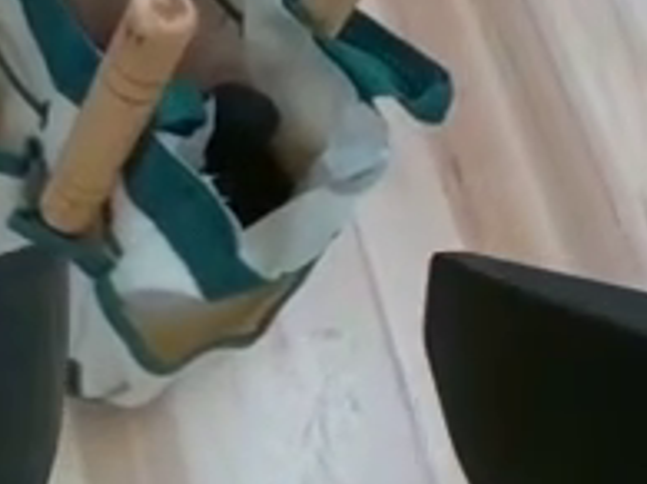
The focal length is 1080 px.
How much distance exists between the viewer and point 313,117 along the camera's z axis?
34.2cm

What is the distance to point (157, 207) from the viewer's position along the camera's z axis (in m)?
0.293

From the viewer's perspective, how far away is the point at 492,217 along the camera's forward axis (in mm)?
484

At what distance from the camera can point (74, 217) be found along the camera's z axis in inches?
11.67

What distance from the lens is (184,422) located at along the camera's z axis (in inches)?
16.25

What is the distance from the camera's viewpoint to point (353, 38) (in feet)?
1.114

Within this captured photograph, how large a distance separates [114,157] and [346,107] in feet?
0.283

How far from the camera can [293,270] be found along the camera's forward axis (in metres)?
0.304

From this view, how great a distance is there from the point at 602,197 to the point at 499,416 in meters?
0.418

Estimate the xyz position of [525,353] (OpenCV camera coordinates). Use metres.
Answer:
(0.017, 0.009, 0.096)

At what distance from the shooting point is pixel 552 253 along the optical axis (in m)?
0.487

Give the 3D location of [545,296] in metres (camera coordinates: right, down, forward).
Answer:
(0.018, 0.004, 0.093)

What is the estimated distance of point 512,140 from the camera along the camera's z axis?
1.641ft

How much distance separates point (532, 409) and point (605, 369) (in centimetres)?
1.2

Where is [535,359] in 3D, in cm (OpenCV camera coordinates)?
(1.7, 0.9, 9.5)
